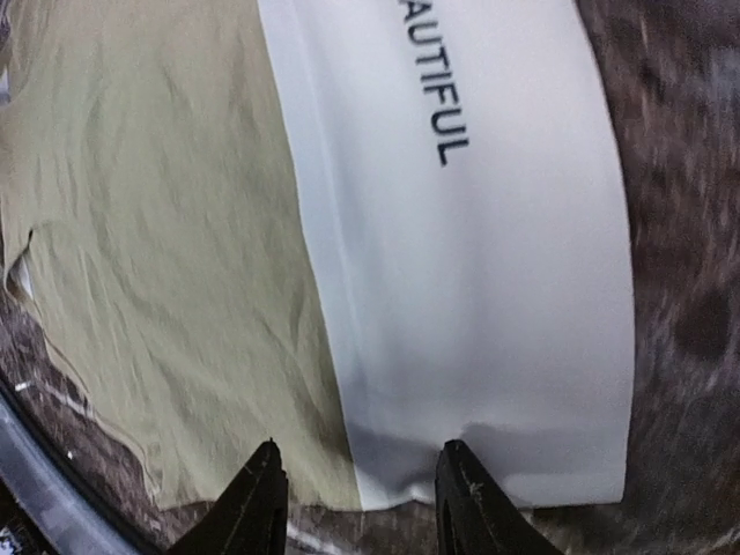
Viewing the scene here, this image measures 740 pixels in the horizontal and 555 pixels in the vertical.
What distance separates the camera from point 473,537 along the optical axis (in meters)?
0.072

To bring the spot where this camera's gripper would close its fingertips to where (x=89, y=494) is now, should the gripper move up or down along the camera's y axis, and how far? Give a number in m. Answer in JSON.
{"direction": "down", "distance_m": 0.118}

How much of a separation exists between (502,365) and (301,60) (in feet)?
0.283

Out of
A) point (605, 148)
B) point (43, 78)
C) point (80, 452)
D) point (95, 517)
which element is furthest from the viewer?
point (95, 517)

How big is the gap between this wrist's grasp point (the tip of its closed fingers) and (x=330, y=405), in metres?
0.022

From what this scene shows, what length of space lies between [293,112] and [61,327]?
6.91 inches

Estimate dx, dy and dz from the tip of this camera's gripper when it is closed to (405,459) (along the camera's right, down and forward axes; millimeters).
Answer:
(12, -2, 7)

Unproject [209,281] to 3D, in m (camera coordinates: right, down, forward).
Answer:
(-0.045, 0.001, 0.113)

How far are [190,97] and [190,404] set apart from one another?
105 mm

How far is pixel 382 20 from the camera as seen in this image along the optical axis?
0.250ft

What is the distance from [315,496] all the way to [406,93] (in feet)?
0.402

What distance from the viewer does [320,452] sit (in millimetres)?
112

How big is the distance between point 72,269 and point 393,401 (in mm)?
154

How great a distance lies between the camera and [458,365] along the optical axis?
0.089 metres

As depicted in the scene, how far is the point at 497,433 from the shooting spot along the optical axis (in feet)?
0.290

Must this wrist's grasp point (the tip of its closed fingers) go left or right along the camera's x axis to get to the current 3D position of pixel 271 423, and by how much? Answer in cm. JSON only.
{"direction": "left", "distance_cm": 2.8}

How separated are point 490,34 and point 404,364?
78mm

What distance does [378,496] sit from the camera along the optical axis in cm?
10.8

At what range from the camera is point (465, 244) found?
3.21 inches

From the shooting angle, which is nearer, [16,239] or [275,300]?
[275,300]

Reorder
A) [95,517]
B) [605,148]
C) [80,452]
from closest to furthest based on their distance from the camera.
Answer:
[605,148], [80,452], [95,517]

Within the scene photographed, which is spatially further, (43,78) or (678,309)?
(43,78)

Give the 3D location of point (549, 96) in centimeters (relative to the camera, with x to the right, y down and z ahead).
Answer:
(3.8, -3.6, 6.7)

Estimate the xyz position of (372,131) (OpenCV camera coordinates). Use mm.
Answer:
(3, -32, 83)

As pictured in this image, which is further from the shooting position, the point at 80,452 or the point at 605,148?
the point at 80,452

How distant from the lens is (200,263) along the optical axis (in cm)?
11.3

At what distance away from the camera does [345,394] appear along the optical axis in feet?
0.337
